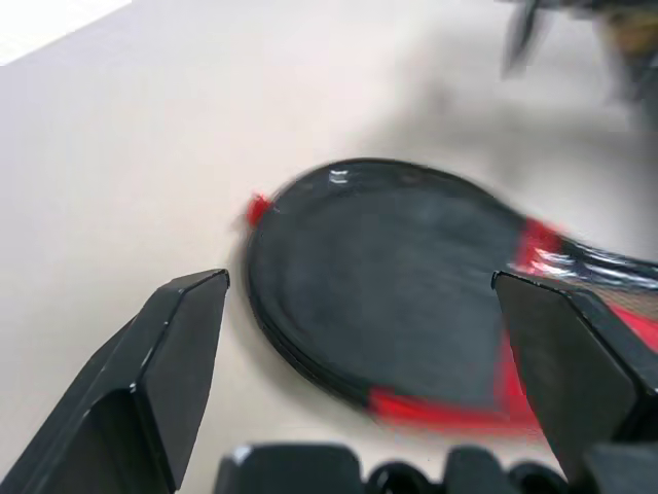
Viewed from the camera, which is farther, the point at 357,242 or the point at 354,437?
the point at 357,242

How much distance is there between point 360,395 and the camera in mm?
182

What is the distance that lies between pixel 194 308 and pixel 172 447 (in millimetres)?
25

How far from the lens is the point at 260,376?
18.3cm

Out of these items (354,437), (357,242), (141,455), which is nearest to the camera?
(141,455)

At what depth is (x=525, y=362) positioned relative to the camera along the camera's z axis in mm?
87

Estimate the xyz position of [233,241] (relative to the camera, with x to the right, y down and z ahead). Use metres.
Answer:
(-0.055, -0.004, 0.234)

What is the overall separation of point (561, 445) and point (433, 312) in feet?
0.47

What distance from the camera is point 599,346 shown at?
0.216ft

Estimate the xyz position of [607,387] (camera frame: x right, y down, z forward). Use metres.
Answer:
(0.044, 0.022, 0.064)

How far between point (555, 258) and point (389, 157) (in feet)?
0.43

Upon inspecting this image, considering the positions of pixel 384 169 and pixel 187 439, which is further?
pixel 384 169

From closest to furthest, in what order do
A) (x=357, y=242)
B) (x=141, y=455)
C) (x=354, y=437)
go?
(x=141, y=455) → (x=354, y=437) → (x=357, y=242)

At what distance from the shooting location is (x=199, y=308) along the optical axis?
0.267 feet

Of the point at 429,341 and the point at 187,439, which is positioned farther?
the point at 429,341

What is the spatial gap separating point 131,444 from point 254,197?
20.7 centimetres

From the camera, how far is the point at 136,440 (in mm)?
61

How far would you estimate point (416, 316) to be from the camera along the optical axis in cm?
21.3

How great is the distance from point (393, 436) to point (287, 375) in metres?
0.05

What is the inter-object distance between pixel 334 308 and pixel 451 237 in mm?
91

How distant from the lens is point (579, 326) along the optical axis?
0.232ft

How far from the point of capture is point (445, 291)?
22.5 cm

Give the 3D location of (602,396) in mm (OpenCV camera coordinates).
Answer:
(44, 24, 64)
